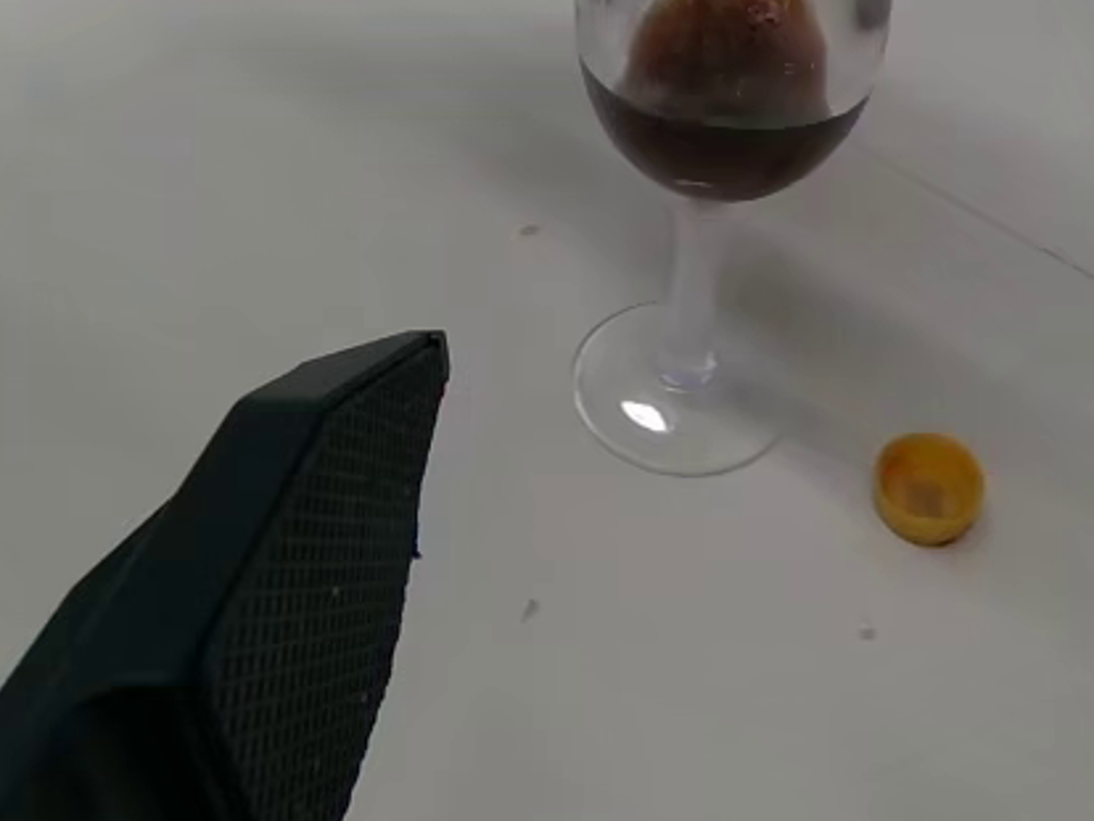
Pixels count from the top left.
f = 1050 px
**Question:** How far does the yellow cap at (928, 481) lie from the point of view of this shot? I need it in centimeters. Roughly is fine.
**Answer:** 30 centimeters or so.

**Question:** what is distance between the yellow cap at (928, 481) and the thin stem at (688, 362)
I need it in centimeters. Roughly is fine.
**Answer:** That's roughly 8 centimeters.

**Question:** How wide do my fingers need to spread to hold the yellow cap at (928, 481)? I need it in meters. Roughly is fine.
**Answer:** My estimate is 0.03 meters.

